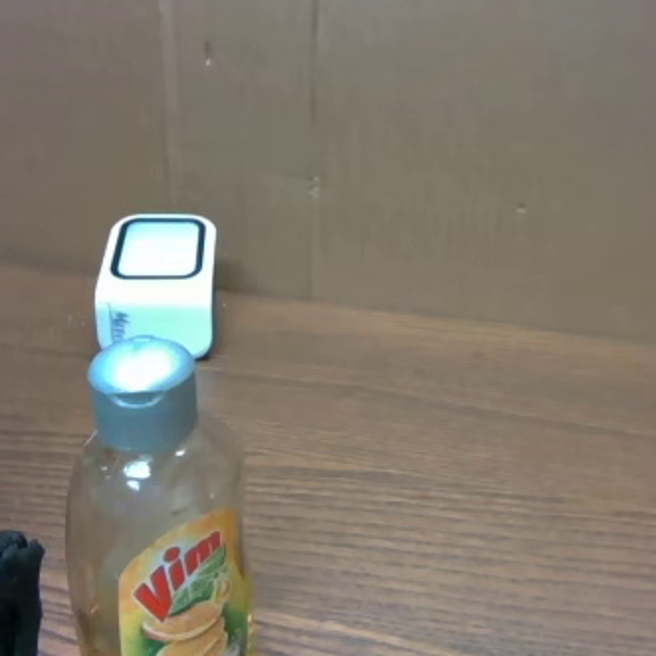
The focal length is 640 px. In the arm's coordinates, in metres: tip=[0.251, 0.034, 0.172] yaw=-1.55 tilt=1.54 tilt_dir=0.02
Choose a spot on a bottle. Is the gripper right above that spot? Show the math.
Bottle: at (157, 571)
Spot straight below the gripper: below the image
Gap right in the image ≈ -0.066 m
Gap up in the image ≈ 0.079 m
Image right, in the arm's axes = (cos(yaw), sin(yaw)) = (cos(-1.55), sin(-1.55)) = (0.021, -1.000)
Image up, in the arm's axes = (-sin(yaw), cos(yaw)) = (1.000, 0.021)
Move = gap right * image right + gap up * image up = -0.066 * (0.021, -1.000) + 0.079 * (1.000, 0.021) = (0.078, 0.068) m
New position = tip + move = (0.251, 0.034) + (0.078, 0.068) = (0.329, 0.102) m
Distance to move = sqrt(0.078^2 + 0.068^2) = 0.103 m
Lined up (within 0.02 m)? 0.103 >= 0.02, so no
